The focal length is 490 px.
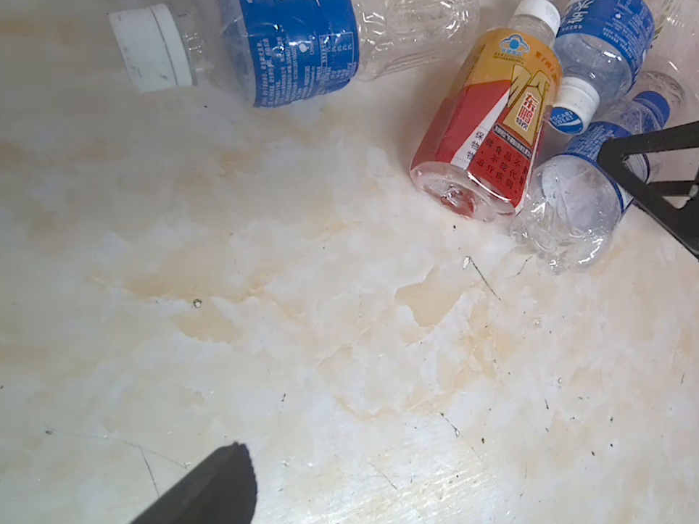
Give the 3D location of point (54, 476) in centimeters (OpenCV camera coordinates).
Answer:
(-10.9, 7.6, 24.0)

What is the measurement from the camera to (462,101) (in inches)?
9.60

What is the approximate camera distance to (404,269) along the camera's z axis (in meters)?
0.281

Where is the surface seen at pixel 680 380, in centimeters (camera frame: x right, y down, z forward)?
(25.8, 8.9, 34.2)

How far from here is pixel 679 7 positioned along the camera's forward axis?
29.6 centimetres

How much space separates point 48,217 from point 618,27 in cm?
30.4

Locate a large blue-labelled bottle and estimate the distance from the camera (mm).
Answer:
[294, 25], 204 mm

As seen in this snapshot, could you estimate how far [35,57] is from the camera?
9.37 inches

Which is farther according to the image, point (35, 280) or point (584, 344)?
point (584, 344)

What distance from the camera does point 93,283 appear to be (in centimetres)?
24.3

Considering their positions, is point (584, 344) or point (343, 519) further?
point (584, 344)

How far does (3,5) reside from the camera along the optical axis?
235mm

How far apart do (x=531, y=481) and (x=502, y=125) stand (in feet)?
0.683

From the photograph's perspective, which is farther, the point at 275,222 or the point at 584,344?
the point at 584,344

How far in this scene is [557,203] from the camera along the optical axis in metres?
0.257

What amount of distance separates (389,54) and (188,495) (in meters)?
0.194

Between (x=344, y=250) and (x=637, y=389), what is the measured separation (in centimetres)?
23.8

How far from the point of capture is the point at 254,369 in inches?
10.23
